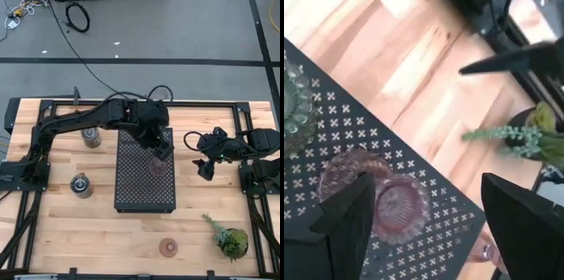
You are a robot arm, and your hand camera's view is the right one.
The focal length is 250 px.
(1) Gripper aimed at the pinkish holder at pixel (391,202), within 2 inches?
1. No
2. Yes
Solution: 2
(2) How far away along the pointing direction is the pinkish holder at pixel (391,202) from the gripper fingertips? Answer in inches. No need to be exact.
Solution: 1 inch.
